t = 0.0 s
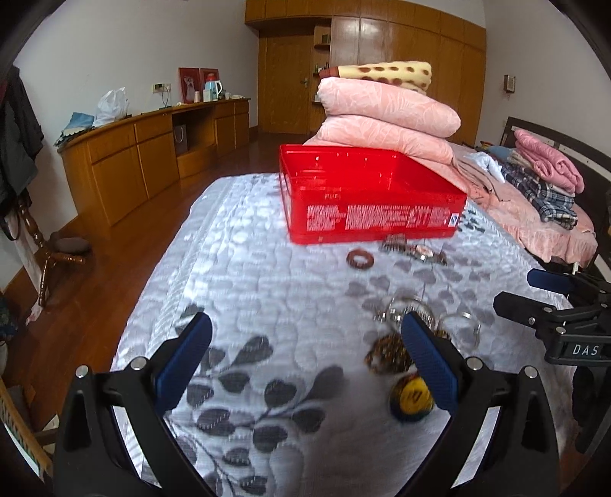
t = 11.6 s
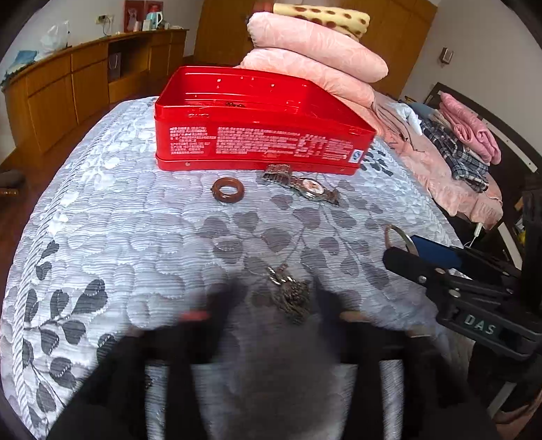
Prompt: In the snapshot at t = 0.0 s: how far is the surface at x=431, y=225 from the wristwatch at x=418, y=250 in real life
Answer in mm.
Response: 51

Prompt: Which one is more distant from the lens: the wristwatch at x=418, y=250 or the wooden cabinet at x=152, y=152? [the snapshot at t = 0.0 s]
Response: wooden cabinet

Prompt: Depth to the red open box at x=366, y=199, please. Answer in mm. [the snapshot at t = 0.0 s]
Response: 246

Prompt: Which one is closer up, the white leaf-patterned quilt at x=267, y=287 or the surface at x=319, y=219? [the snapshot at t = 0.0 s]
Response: white leaf-patterned quilt at x=267, y=287

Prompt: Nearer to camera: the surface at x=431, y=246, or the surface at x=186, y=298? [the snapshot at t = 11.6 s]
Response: surface at x=186, y=298

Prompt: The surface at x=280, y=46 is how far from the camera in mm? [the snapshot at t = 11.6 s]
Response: 710

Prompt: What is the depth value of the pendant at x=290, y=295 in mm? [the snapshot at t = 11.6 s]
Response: 142

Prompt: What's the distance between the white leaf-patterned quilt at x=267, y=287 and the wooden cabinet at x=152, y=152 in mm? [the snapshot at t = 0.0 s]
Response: 1657

